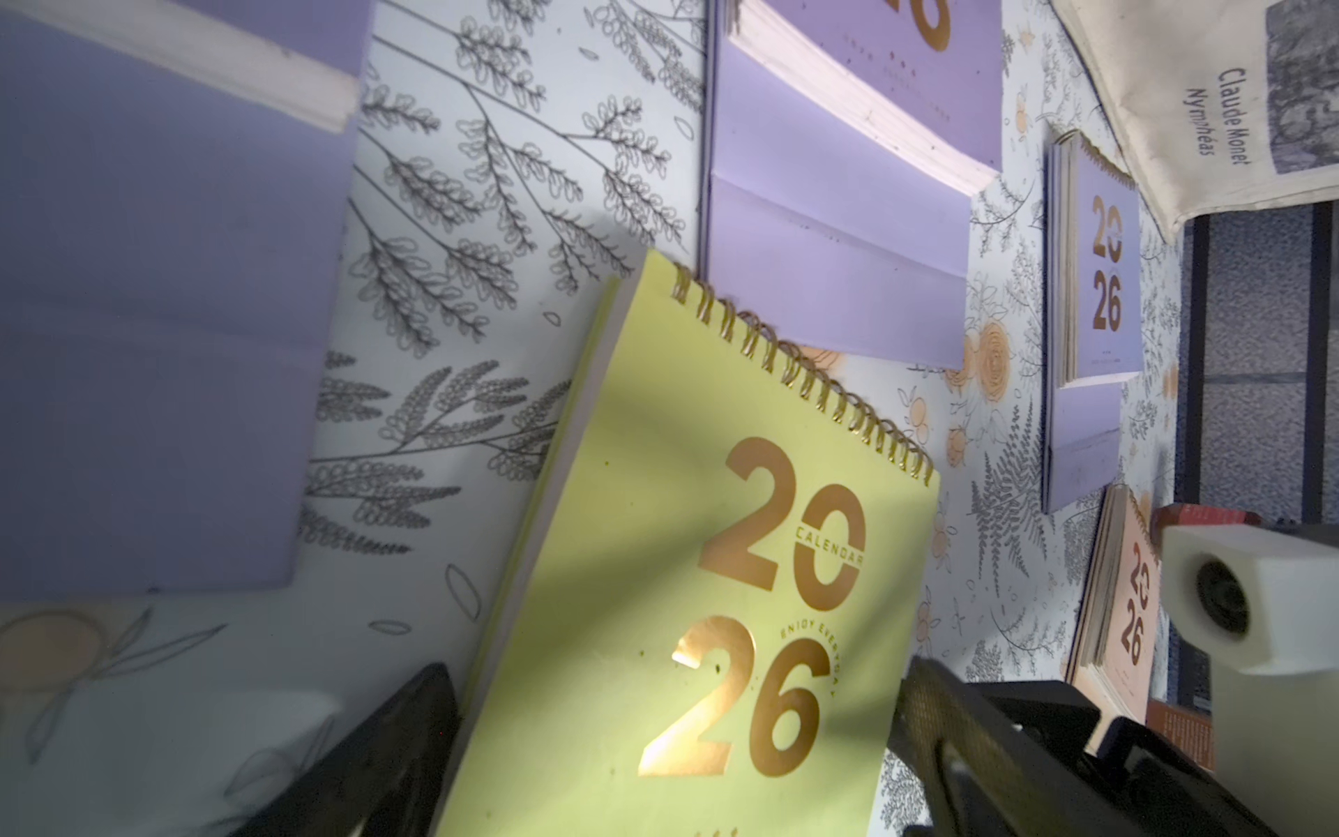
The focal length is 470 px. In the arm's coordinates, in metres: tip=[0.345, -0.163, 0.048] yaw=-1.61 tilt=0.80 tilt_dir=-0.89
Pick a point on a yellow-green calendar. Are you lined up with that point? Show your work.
Yellow-green calendar: at (681, 699)
Where the gripper would land, going straight down: (635, 652)
Error right in the picture ≈ 0.014 m
Error up in the picture ≈ -0.014 m
Picture right, in the arm's axes = (cos(yaw), sin(yaw)) = (cos(-1.61), sin(-1.61)) = (-0.039, -0.999)
Picture up, in the arm's axes = (-sin(yaw), cos(yaw)) = (0.999, -0.039)
Move = error right · picture right + error up · picture up = 0.014 · (-0.039, -0.999) + (-0.014) · (0.999, -0.039) = (-0.015, -0.013) m
New position = tip + move = (0.345, -0.163) + (-0.015, -0.013) = (0.330, -0.176) m
Length of the move = √((-0.015)² + (-0.013)²) = 0.01985 m
Lined up (within 0.02 m)? 0.01985 < 0.02, so yes
